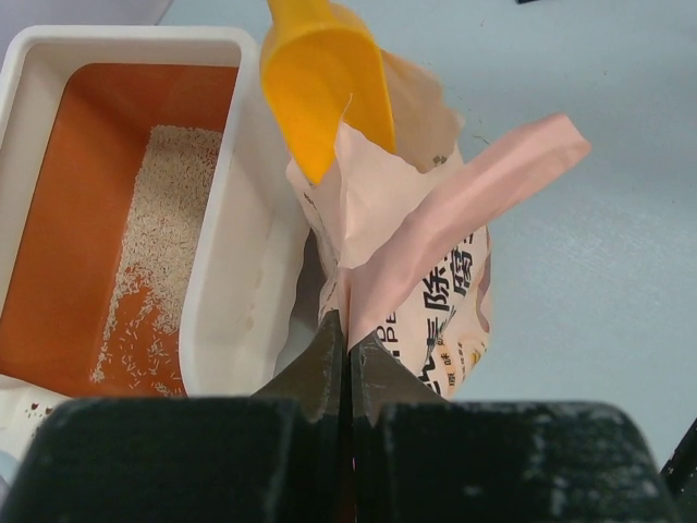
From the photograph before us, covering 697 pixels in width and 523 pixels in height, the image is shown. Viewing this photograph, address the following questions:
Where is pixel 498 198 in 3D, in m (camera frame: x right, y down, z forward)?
(0.038, -0.017, 0.110)

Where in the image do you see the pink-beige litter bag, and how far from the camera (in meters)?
(436, 240), 0.109 meters

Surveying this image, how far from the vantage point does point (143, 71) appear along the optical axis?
396 millimetres

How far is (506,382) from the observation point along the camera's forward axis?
377 mm

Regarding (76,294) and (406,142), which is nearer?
(406,142)

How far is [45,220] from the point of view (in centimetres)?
40.9

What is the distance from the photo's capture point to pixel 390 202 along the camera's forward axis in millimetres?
161

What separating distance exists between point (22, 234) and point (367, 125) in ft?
1.187

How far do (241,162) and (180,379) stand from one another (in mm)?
266

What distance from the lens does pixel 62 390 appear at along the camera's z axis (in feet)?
1.430

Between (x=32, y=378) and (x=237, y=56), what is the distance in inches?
14.12

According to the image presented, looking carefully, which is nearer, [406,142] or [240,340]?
[406,142]

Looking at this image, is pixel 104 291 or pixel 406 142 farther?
pixel 104 291

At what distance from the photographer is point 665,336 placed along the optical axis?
0.354m

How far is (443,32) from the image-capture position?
44.1 cm

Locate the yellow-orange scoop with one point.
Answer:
(320,87)

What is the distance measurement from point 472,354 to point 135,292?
0.394m

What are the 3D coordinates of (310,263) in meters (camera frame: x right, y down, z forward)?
(-0.042, -0.002, 0.437)

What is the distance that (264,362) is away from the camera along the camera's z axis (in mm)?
320
